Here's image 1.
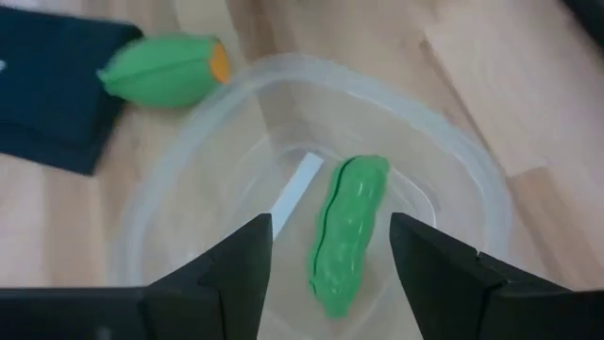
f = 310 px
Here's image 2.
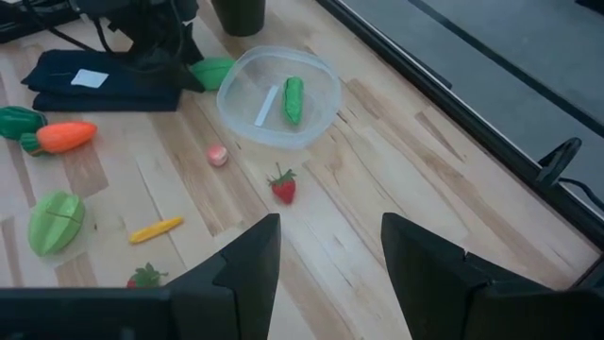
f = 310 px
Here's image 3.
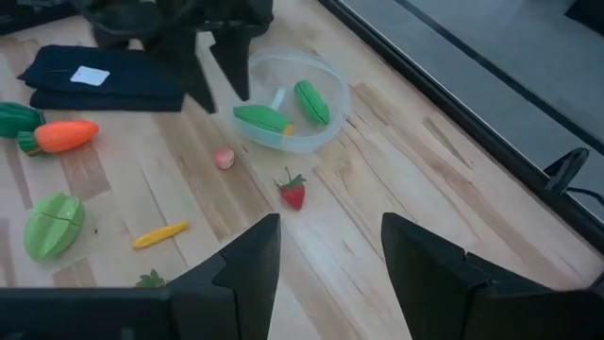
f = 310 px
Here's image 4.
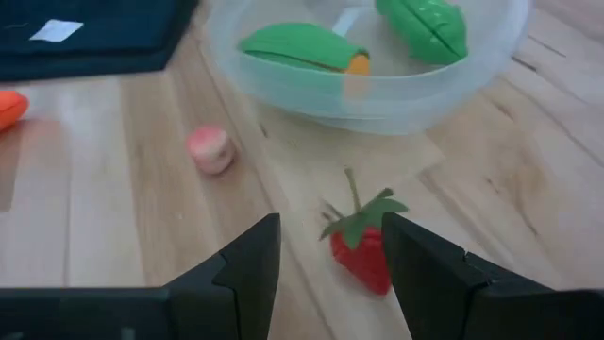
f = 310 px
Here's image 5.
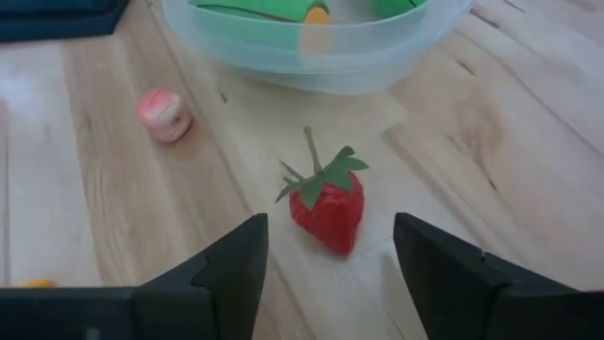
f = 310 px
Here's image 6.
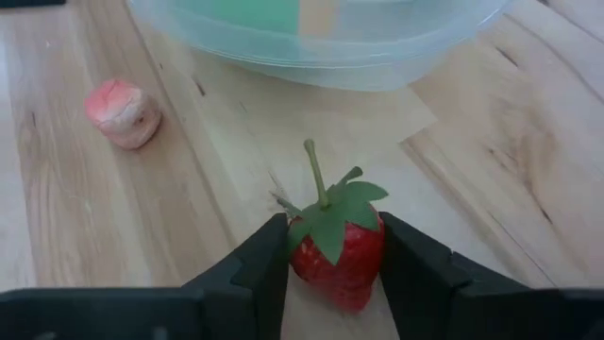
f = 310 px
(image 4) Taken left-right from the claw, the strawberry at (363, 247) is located 0.6in to the right.
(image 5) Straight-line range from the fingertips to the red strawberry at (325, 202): 0.4in.
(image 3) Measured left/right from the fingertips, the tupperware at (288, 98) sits 1.4in to the left.
